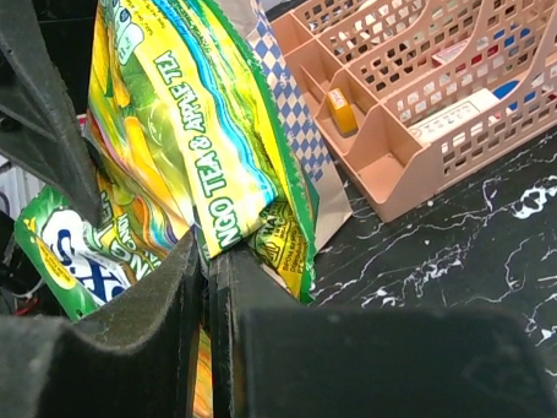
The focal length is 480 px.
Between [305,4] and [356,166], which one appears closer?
[356,166]

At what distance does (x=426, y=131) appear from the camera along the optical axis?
1.822ft

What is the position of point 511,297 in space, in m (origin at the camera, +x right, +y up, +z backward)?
(0.218, -0.082, -0.476)

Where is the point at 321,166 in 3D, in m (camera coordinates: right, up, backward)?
(0.042, 0.043, -0.487)

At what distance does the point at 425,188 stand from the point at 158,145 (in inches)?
17.65

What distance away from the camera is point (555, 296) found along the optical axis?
46.5cm

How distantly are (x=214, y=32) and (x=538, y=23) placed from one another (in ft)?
1.761

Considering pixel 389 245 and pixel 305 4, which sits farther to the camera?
pixel 305 4

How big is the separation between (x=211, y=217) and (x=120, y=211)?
0.068m

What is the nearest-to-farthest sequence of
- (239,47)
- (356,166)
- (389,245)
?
(239,47) → (389,245) → (356,166)

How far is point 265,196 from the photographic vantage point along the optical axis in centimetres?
12.1

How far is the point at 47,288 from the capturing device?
0.659 meters

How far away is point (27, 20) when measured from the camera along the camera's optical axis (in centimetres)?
16.2

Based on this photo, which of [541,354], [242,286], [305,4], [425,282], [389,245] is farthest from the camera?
[305,4]

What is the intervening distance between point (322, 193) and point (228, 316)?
1.412ft

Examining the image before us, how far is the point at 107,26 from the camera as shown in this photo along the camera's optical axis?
149mm

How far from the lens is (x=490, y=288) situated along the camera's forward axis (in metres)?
0.487

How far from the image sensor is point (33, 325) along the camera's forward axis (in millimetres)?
33

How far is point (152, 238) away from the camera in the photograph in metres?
0.163

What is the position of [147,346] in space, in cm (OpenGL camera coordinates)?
(-1.6, -1.7, -5.9)

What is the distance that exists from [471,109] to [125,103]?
0.490 metres

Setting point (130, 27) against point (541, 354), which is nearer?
point (541, 354)

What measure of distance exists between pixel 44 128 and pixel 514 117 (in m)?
0.485
